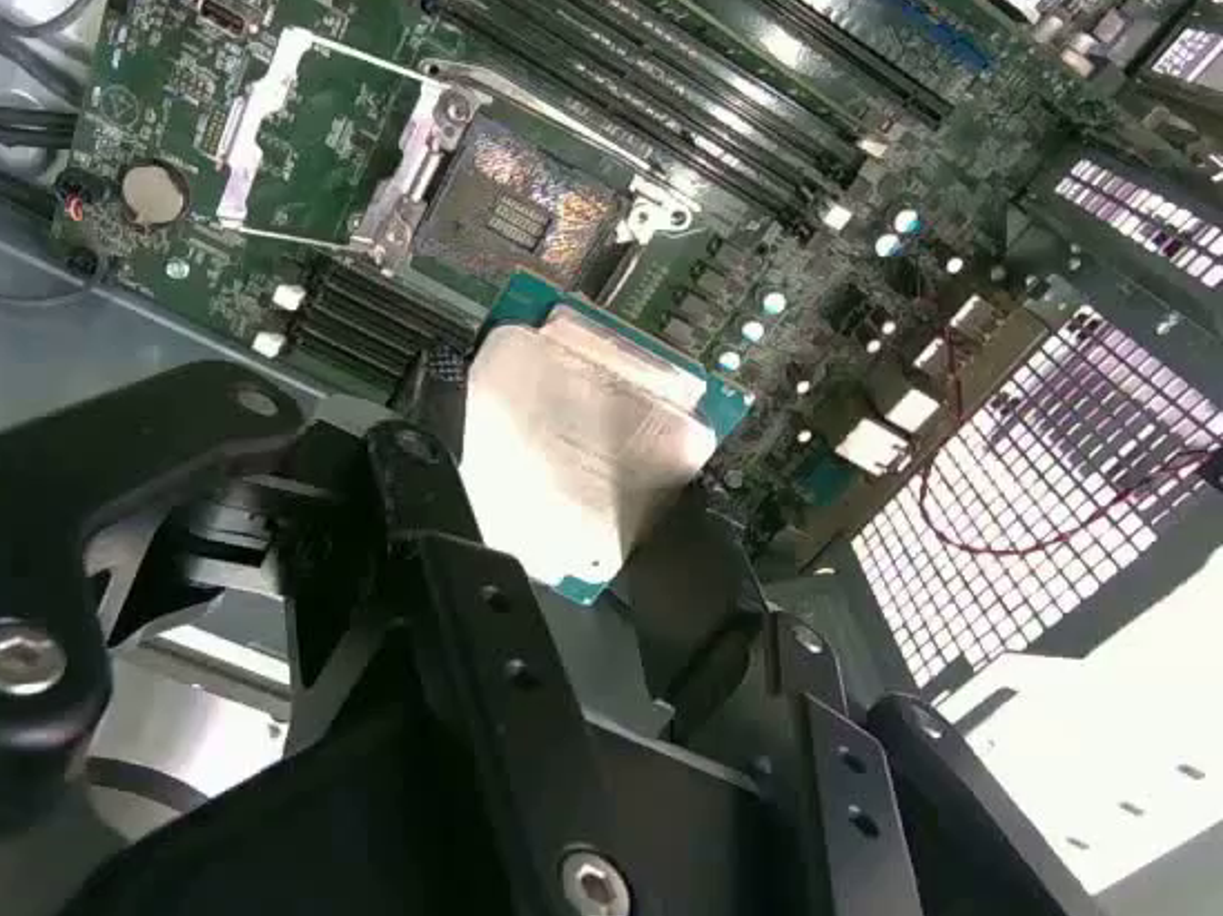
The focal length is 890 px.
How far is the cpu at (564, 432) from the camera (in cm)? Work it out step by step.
Real size ≈ 4.0 cm
Opposite edges: (470, 361), (659, 503)
Size in pixels = √((659 − 470)² + (503 − 361)²) = 236 px
Distance = focal length × real size ÷ size in pixels = 890 × 4.0 ÷ 236 = 15.1 cm
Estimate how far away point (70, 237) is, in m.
0.31
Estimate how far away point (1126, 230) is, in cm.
24.9
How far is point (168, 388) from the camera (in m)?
0.10
